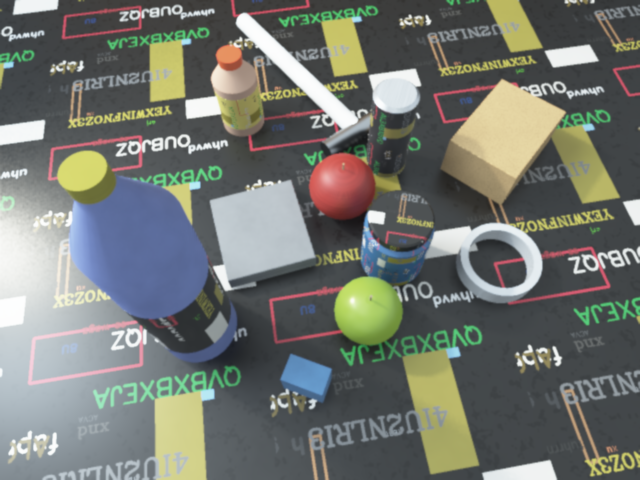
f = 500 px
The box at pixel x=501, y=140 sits 62.4 cm from the camera.
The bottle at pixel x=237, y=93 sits 63.8 cm from the camera.
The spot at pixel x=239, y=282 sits 59.9 cm from the camera.
